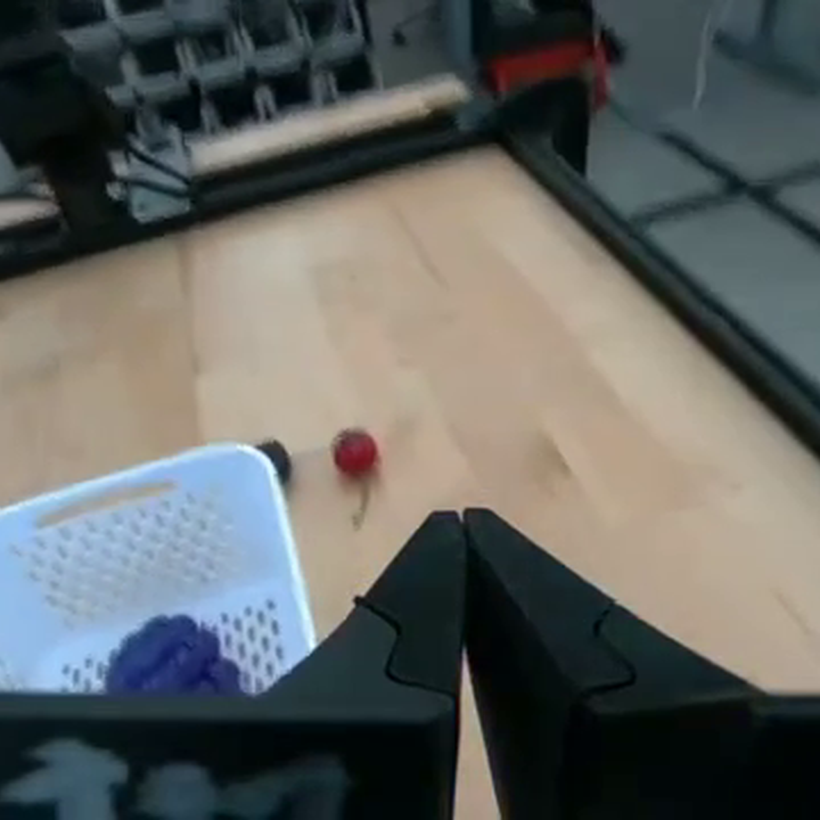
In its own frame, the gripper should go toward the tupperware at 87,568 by 14.5 cm to the left and 12.5 cm down.
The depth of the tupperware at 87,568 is 33.0 cm.
